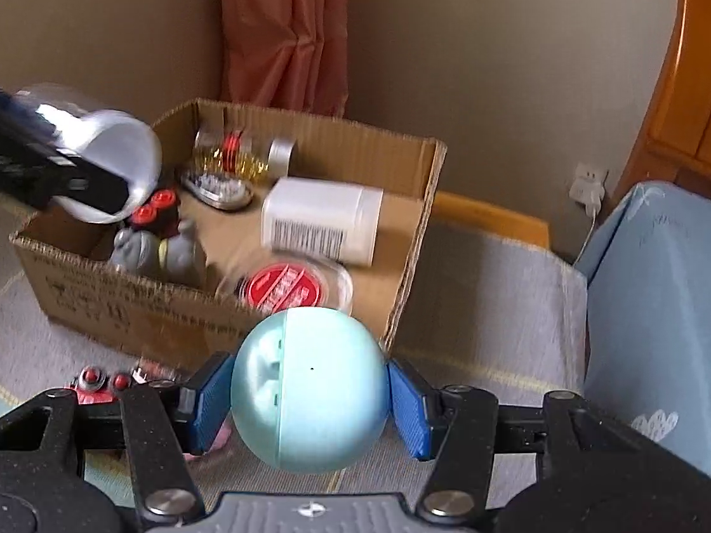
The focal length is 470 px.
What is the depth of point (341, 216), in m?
0.326
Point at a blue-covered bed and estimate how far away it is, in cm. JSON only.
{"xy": [708, 328], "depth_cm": 48.0}
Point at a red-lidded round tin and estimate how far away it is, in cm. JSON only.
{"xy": [289, 287], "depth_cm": 27.9}
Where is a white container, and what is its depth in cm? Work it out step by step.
Position in the image: (320, 216)
Opposite edges: (261, 210), (377, 229)
Size in pixels = sqrt((377 - 261)^2 + (229 - 210)^2) = 118 px
True size: about 8.2 cm
Distance = focal length * true size / size in pixels = 470 * 8.2 / 118 = 32.7 cm
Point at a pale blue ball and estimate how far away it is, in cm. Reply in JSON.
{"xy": [308, 388], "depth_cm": 12.0}
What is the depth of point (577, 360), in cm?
32.8
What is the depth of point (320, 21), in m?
0.797
